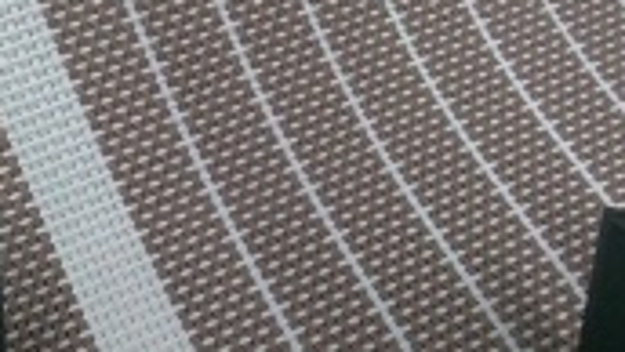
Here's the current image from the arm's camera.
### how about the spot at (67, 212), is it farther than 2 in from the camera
yes

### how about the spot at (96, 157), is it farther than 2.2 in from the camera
yes

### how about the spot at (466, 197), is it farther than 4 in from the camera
yes

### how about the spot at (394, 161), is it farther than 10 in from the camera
no

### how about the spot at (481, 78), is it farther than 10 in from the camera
no

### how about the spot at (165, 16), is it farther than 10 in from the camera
no

